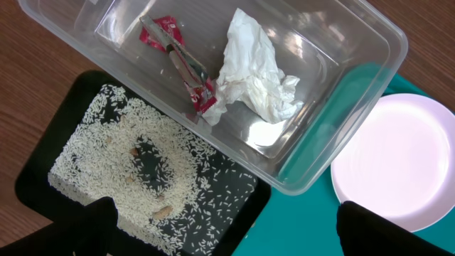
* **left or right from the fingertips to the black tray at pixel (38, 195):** Left
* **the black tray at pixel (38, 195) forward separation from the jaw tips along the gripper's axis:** 16 cm
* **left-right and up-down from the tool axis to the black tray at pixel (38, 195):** Left by 25 cm and down by 14 cm
